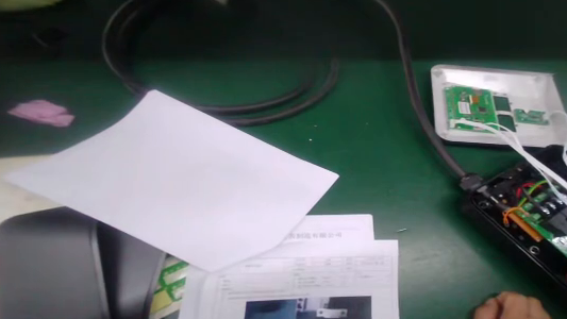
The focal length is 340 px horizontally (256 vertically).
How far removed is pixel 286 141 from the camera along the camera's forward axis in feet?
1.636

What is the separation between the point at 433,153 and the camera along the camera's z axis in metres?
0.484

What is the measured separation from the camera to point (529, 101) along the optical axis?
20.65 inches

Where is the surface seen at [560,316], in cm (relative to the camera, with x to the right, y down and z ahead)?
(34.2, 26.2, 35.4)

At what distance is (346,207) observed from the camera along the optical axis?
0.441 metres

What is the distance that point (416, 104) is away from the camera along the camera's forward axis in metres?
0.483

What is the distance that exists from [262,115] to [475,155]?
0.328 metres

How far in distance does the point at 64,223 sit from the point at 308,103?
1.162 feet

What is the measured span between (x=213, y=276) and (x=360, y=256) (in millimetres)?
160

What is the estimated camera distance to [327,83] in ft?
1.829

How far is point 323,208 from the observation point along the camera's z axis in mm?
441

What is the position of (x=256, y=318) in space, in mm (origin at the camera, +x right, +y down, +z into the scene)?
(-24, 225, 376)

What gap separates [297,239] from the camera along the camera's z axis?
42.0 centimetres

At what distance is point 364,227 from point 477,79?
417 millimetres

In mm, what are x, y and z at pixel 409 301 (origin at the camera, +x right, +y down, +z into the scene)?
(147, 222, 372)

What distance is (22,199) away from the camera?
1.547ft
